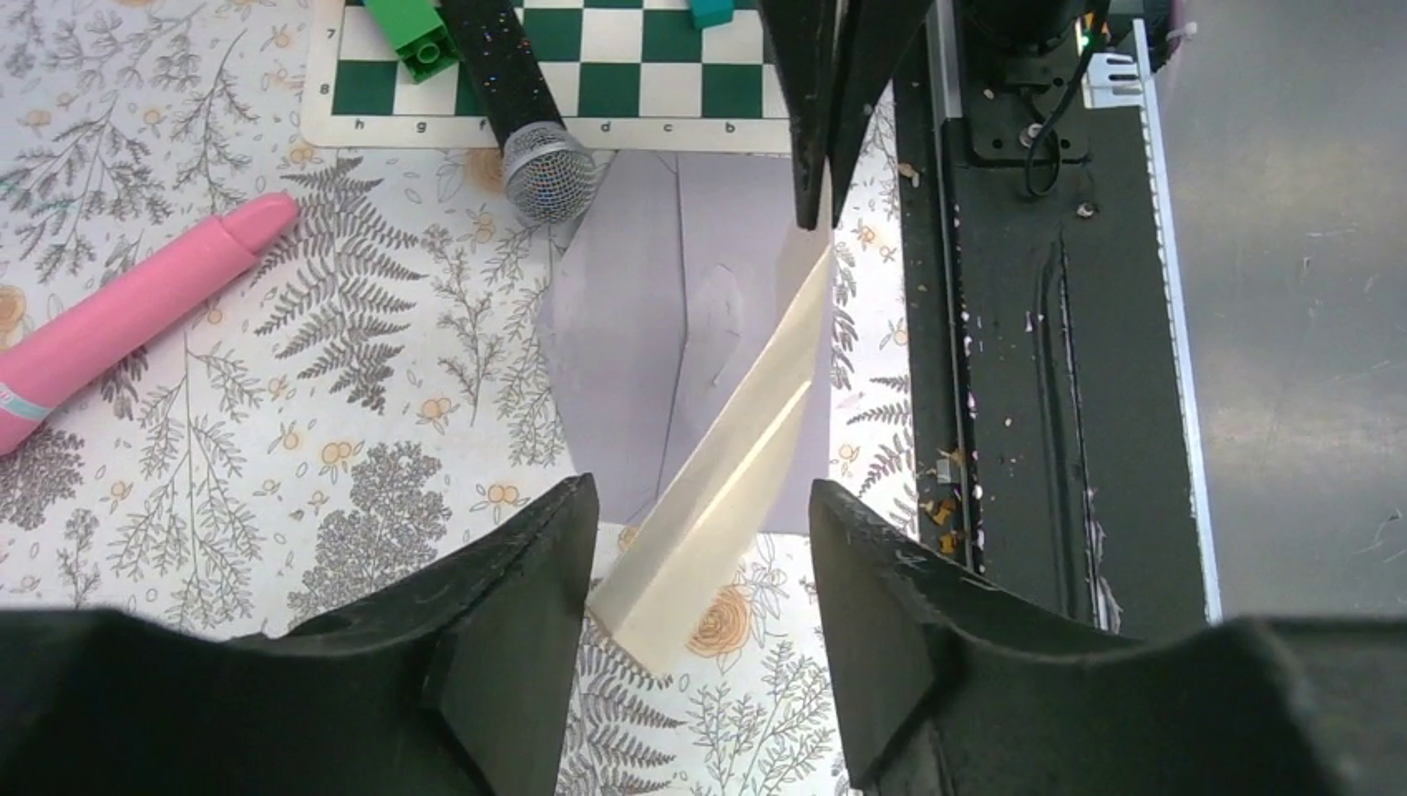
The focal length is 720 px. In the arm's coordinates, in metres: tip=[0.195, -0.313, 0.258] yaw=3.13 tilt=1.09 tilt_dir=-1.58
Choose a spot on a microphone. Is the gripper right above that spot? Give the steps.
Microphone: pixel (550, 165)
Where the gripper would land: (703, 534)
Error right in the image ≈ -0.080 m
Error up in the image ≈ 0.187 m
Image right, in the arm's axes = (cos(yaw), sin(yaw)) = (cos(3.13), sin(3.13)) = (-1.000, 0.012)
Image up, in the arm's axes = (-sin(yaw), cos(yaw)) = (-0.012, -1.000)
Move = error right * image right + error up * image up = -0.080 * (-1.000, 0.012) + 0.187 * (-0.012, -1.000) = (0.078, -0.188) m
New position = tip + move = (0.195, -0.313) + (0.078, -0.188) = (0.273, -0.501) m
Length of the move = sqrt(0.078^2 + (-0.188)^2) = 0.204 m
Lined up (within 0.02 m)? 0.204 >= 0.02, so no
